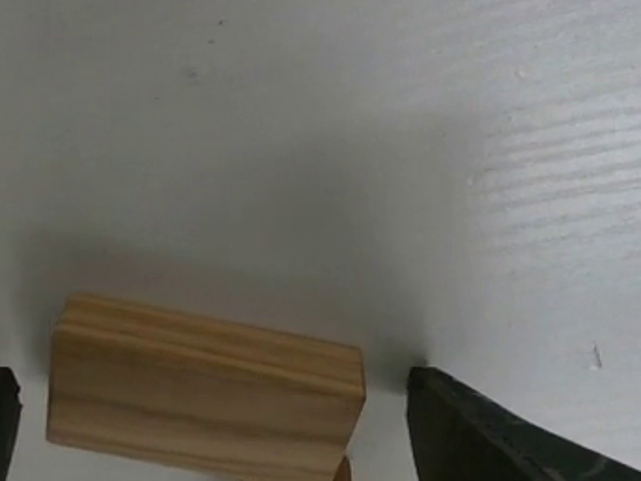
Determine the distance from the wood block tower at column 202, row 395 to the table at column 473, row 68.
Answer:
7.4 cm
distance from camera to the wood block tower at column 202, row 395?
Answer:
13.5 cm
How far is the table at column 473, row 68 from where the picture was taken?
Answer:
11.8 cm
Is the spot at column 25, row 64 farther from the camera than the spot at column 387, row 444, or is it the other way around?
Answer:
The spot at column 387, row 444
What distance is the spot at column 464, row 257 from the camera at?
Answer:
13.6 cm
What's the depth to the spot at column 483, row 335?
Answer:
14.5 cm
